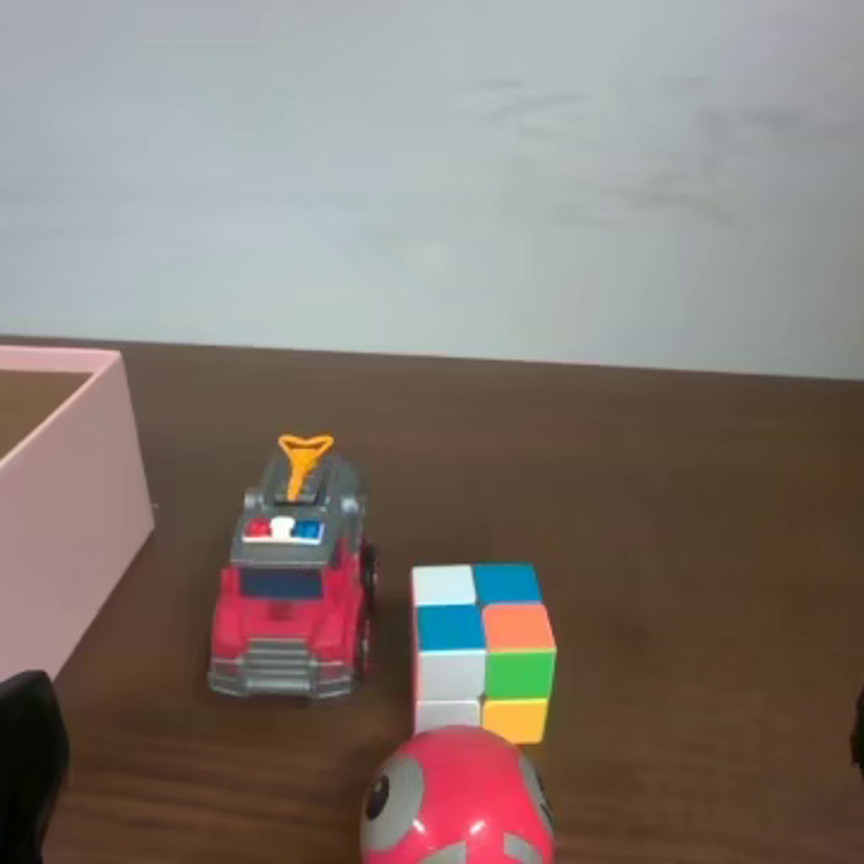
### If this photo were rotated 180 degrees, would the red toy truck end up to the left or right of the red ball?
right

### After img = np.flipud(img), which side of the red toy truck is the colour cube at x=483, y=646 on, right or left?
right

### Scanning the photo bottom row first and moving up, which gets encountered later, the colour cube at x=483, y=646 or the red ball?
the colour cube

